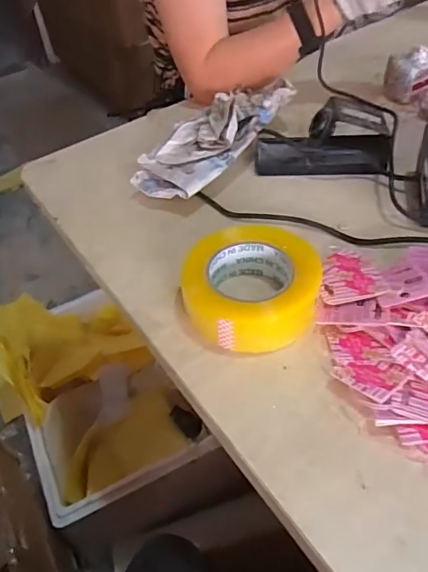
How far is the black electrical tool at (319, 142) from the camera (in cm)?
61.9
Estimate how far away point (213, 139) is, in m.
0.636
